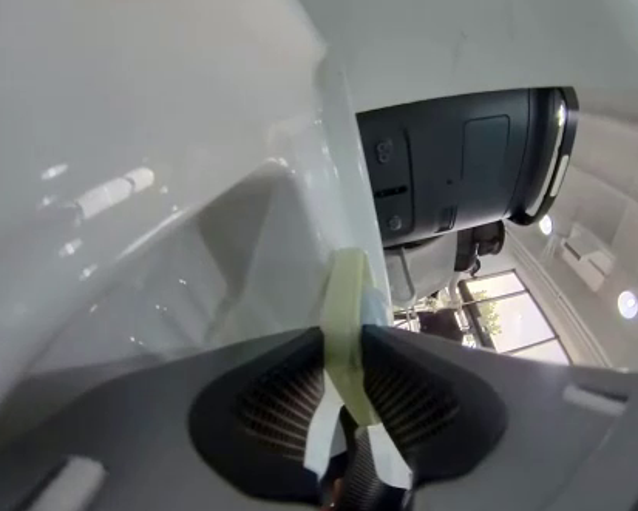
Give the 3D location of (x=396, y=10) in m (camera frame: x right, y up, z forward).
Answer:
(0.060, 0.197, 0.120)

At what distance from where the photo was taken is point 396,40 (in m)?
0.137

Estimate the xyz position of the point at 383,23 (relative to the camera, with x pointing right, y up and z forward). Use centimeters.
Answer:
(5.1, 18.7, 13.0)

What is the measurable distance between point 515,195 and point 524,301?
18.164ft

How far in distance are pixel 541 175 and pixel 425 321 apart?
234.0 cm

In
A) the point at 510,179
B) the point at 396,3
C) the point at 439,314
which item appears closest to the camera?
the point at 396,3

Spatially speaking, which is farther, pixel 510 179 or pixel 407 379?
pixel 510 179

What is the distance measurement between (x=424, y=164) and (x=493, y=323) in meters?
5.404

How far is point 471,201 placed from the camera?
543 millimetres

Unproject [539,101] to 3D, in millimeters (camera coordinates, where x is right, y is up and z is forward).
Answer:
(496, 328, 319)

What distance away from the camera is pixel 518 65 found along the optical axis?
12.4 centimetres

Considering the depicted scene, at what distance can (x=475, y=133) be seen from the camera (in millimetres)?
404

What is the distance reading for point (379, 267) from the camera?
0.804 ft

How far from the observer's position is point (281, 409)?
8.0 cm

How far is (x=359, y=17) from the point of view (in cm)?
12.9

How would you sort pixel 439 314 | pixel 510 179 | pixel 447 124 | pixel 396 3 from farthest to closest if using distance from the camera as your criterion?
pixel 439 314 → pixel 510 179 → pixel 447 124 → pixel 396 3

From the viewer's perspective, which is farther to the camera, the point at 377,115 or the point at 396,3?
the point at 377,115

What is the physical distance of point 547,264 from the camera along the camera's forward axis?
3.894 meters

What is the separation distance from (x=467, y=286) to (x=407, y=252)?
17.182 ft

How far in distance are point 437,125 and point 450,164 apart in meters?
0.104

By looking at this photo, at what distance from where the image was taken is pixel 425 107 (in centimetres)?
38.3

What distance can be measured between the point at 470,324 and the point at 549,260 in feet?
7.743

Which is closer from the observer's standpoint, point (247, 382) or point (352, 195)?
point (247, 382)
